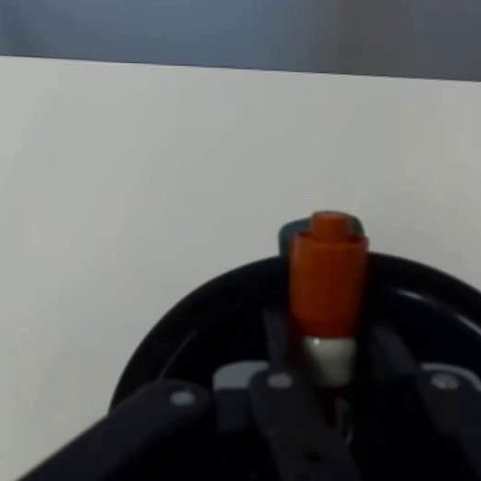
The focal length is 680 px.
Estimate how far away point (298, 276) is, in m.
0.16
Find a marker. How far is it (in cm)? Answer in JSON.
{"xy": [329, 284], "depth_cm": 15.5}
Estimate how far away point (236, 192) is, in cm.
30.9
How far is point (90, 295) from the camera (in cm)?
28.8
